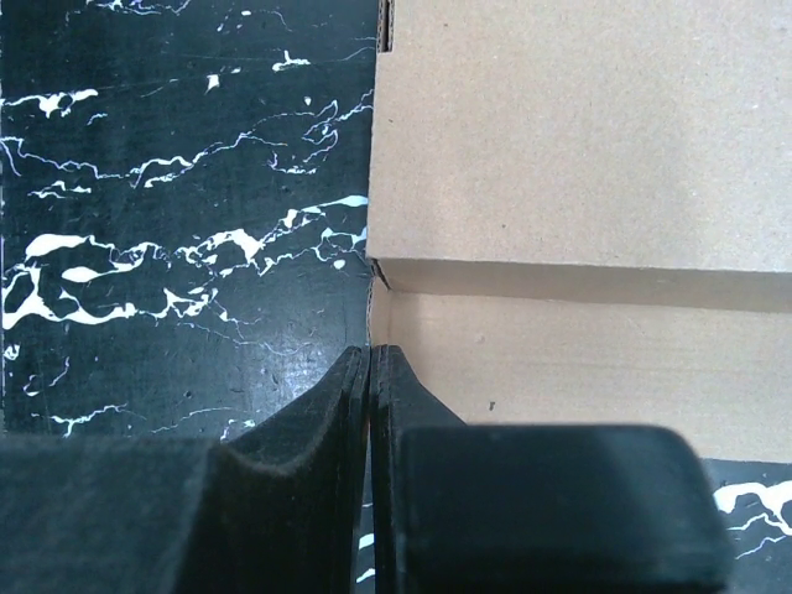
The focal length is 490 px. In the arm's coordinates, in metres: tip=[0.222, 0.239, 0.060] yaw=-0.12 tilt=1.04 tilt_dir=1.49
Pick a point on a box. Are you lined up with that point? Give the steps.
Box: pixel (582, 204)
Where the gripper would land if lowered straight down: (381, 361)
Gap right in the picture ≈ 0.060 m
Gap up in the picture ≈ 0.039 m
Picture right, in the arm's axes = (cos(yaw), sin(yaw)) = (cos(-0.12), sin(-0.12)) = (0.993, -0.120)
Picture up, in the arm's axes = (-sin(yaw), cos(yaw)) = (0.120, 0.993)
Move = gap right · picture right + gap up · picture up = 0.060 · (0.993, -0.120) + 0.039 · (0.120, 0.993) = (0.064, 0.032) m
New position = tip + move = (0.222, 0.239) + (0.064, 0.032) = (0.286, 0.271) m
Distance to move = √(0.064² + 0.032²) = 0.072 m
Lined up (within 0.02 m)? 0.072 ≥ 0.02, so no
